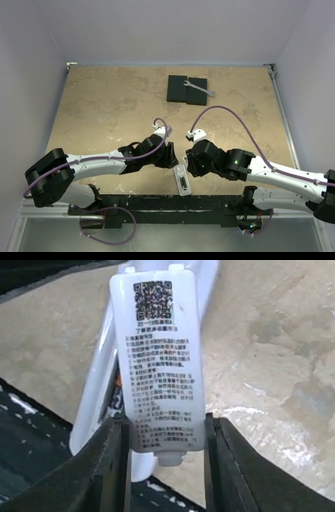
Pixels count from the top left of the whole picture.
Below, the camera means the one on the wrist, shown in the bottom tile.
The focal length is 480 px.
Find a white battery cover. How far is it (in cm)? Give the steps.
Pixel: (158, 355)
Endpoints: (150, 270), (174, 463)
Size in the image = √((174 - 150)² + (463 - 270)²) = 194 px
Physical size ≈ 5.8 cm
Distance = focal length · physical size / size in the image = 480 · 5.8 / 194 = 14.4 cm
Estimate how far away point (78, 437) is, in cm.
27.1
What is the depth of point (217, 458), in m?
0.11
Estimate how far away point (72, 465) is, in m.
0.10
